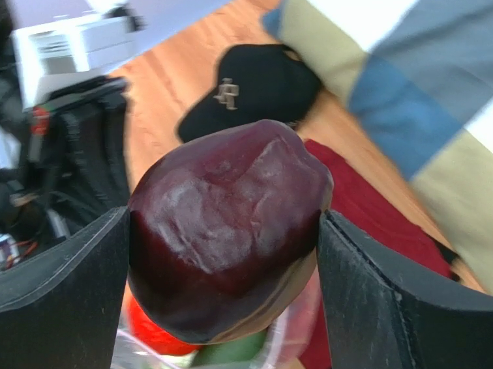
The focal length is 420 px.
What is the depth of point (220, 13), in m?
0.886
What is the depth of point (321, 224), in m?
0.133
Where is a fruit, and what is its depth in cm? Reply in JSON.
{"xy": [230, 230], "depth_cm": 12.8}
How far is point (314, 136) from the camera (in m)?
0.680
